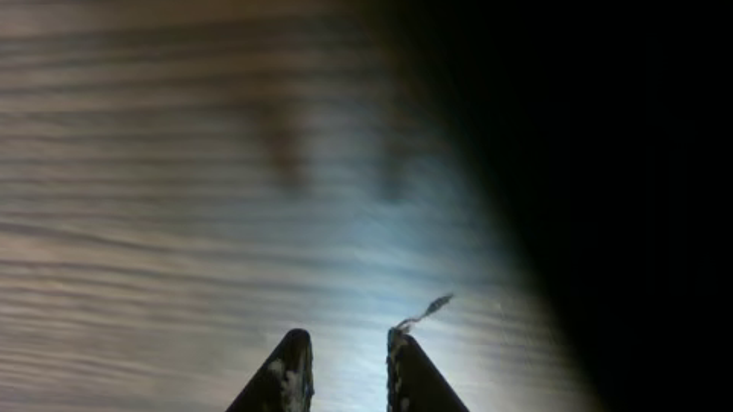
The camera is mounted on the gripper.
Input: Along the viewing direction, how far away is the spot at pixel (247,81)?
(A) 5.5 centimetres (B) 9.3 centimetres
Output: (B) 9.3 centimetres
Input: Along the viewing direction, how far away is the spot at pixel (485,239)?
(A) 5.9 centimetres (B) 11.6 centimetres
Output: (B) 11.6 centimetres
Input: Along the viewing direction, how far away is the spot at pixel (481,344)?
(A) 7.4 centimetres (B) 26.5 centimetres (C) 14.0 centimetres
Output: (C) 14.0 centimetres
Input: Along the viewing direction, how far away is the spot at pixel (561,403)?
(A) 9.9 centimetres (B) 15.6 centimetres
Output: (B) 15.6 centimetres
Input: Along the viewing direction, how far away is the spot at pixel (391,310)?
(A) 13.2 centimetres (B) 8.2 centimetres
Output: (A) 13.2 centimetres
Input: Along the viewing direction, how far away is the spot at pixel (111,388)?
(A) 33.6 centimetres (B) 70.4 centimetres (C) 16.1 centimetres
Output: (C) 16.1 centimetres
Input: Estimate depth: the spot at pixel (178,408).
(A) 4.1 centimetres (B) 8.2 centimetres (C) 16.6 centimetres
Output: (C) 16.6 centimetres
